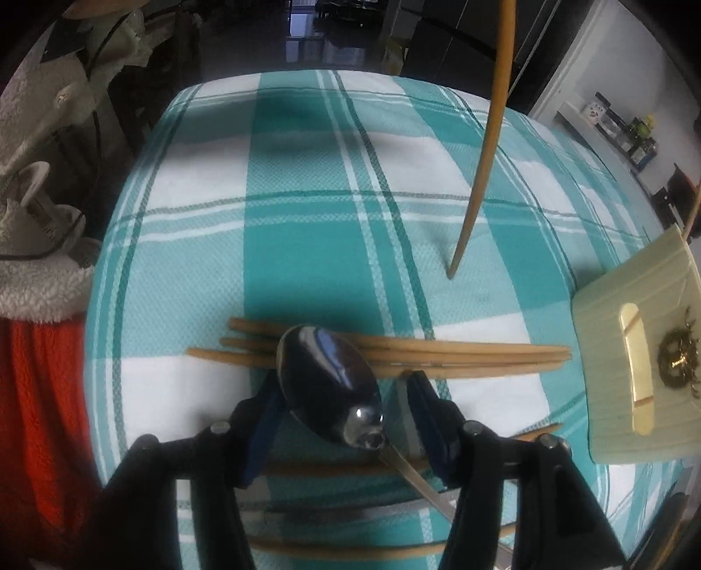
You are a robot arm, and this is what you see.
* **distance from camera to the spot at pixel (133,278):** 122 mm
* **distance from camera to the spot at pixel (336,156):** 182 mm
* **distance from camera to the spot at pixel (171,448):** 65 mm
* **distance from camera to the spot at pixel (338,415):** 89 mm
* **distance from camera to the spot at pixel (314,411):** 92 mm
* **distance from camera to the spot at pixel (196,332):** 121 mm
